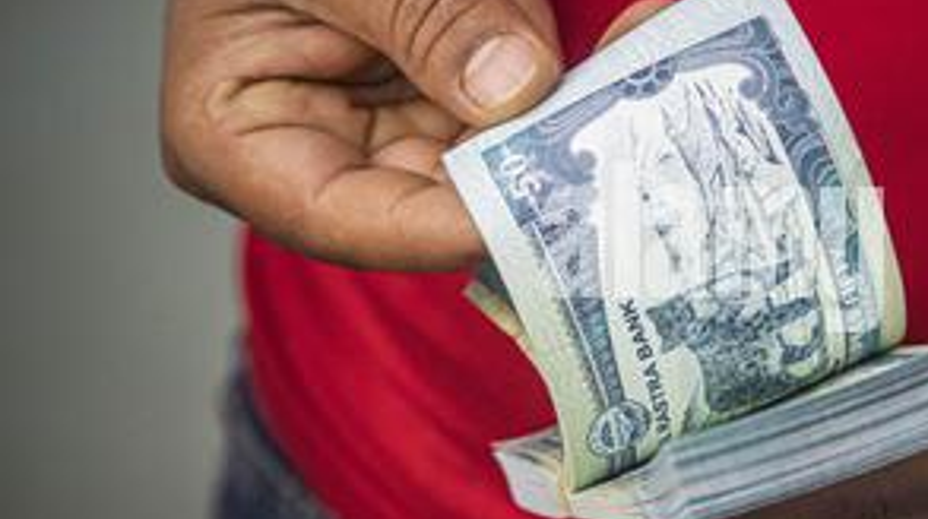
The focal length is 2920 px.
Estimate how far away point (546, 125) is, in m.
0.569
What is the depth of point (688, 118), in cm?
57.9
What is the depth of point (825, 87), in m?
0.580
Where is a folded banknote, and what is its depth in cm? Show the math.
Position in the image: (714, 283)
Opposite edges: (568, 74), (847, 473)
Size in pixels = sqrt((847 - 568)**2 + (473 - 74)**2) = 487 px
Real size ~ 9.5 cm
Depth = focal length * real size / size in pixels = 2920 * 9.5 / 487 = 57.0 cm
